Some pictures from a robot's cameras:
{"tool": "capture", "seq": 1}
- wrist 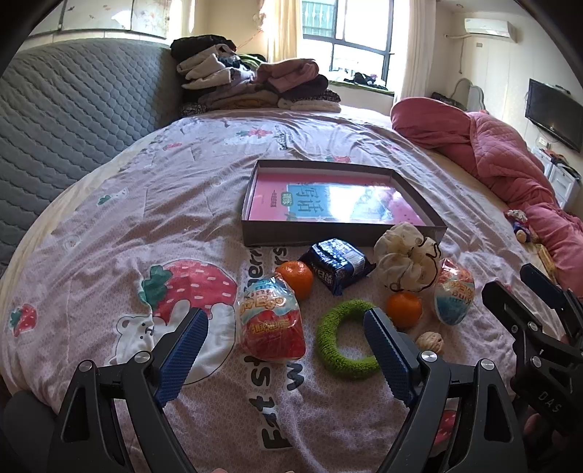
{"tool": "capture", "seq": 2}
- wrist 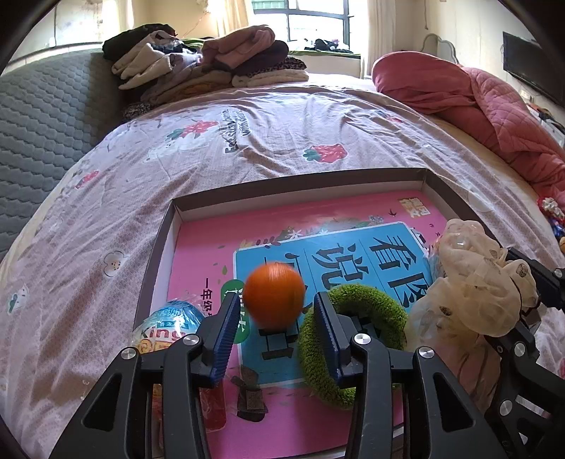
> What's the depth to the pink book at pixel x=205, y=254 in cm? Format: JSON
{"result_cm": 18.5}
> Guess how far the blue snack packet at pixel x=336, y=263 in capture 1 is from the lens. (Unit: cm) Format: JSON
{"result_cm": 22.0}
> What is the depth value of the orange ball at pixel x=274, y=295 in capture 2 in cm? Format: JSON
{"result_cm": 10.7}
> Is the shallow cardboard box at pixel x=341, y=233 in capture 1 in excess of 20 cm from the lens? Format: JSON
{"result": true}
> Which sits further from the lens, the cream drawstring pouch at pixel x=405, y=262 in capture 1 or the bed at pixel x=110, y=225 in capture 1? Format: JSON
{"result": "bed"}
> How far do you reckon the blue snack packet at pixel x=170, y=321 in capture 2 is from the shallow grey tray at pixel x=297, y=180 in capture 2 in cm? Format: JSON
{"result_cm": 17.2}
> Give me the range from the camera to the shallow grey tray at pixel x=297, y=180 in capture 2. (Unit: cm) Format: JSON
{"result_cm": 21.3}
